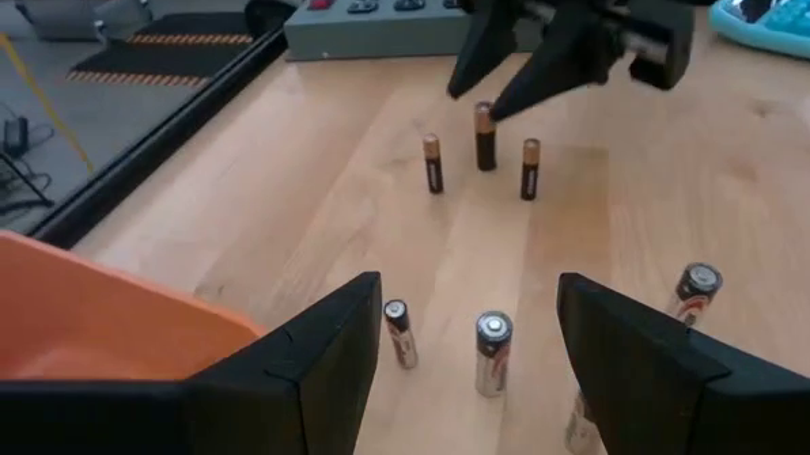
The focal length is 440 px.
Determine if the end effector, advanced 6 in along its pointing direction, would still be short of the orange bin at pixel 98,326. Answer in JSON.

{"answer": false}

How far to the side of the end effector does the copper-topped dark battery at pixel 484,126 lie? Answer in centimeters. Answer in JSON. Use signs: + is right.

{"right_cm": 1.9}

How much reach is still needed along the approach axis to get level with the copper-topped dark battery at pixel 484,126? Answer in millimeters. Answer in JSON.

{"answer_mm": 196}

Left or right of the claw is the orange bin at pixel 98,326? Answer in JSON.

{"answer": "left"}

